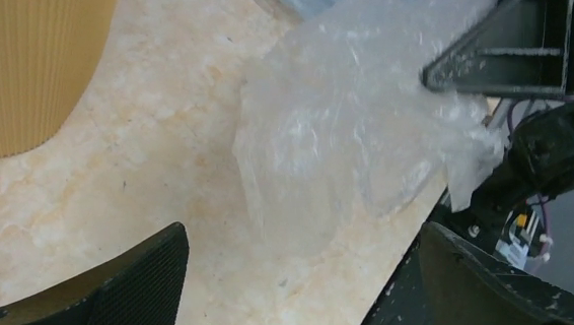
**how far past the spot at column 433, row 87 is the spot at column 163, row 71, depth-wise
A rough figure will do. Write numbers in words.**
Nineteen centimetres.

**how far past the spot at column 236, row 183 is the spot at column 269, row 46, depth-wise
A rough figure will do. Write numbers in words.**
Twelve centimetres.

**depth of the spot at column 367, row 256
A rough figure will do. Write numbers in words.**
Forty-three centimetres.

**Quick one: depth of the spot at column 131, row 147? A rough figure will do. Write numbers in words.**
Thirty-nine centimetres.

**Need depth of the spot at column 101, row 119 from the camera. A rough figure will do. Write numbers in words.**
Thirty-nine centimetres.

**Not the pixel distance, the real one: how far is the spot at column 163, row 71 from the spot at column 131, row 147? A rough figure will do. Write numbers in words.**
Ten centimetres.

